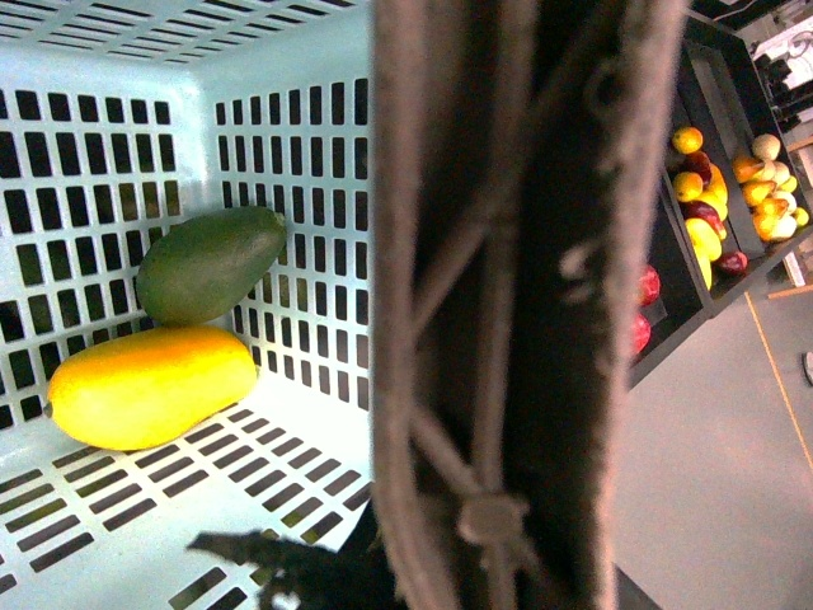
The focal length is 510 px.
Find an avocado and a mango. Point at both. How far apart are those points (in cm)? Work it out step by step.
Avocado: pixel (210, 263), depth ≈ 27.0 cm
Mango: pixel (153, 385), depth ≈ 26.3 cm
Offset across the image ≈ 7.0 cm
Depth offset = 27.0 − 26.3 = 0.7 cm
Distance = √(offset across the image² + depth offset²) = √(7.0² + 0.7²) = 7.0 cm
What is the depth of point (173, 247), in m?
0.27
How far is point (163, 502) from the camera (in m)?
0.25
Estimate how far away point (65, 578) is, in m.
0.21
